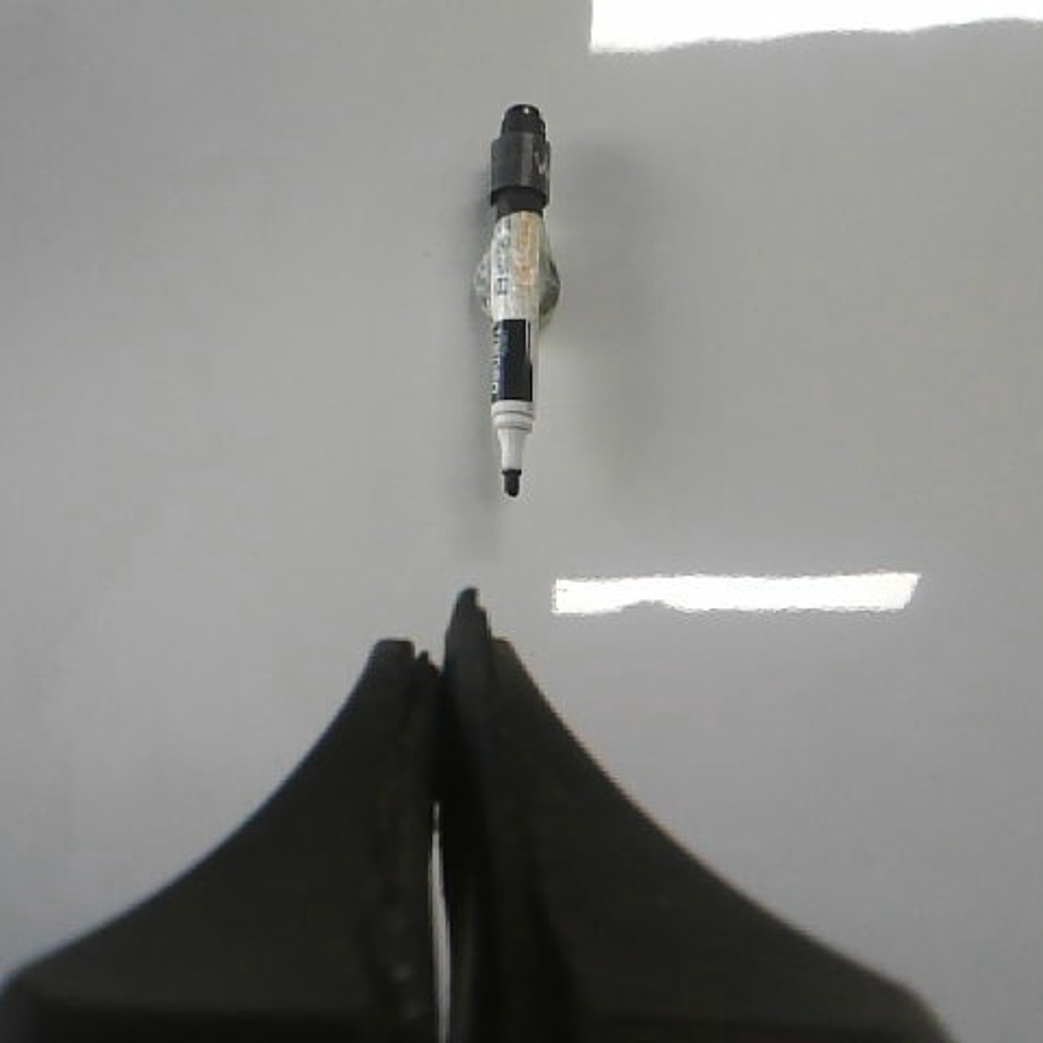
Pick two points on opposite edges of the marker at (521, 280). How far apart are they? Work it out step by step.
True span ~ 13.0 cm
Edge pixels: (521, 105), (521, 483)
Apparent span = 483 - 105 = 378 px
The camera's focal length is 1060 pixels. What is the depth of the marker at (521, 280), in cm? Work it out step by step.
Distance from the camera = focal length * true span / apparent span = 1060 * 13.0 / 378 = 36.5 cm
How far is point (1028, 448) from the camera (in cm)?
36.2
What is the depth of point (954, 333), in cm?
37.1
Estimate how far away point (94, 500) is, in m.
0.370
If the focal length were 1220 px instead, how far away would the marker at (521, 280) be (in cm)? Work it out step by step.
Distance from the camera = focal length * true span / apparent span = 1220 * 13.0 / 378 = 42.0 cm
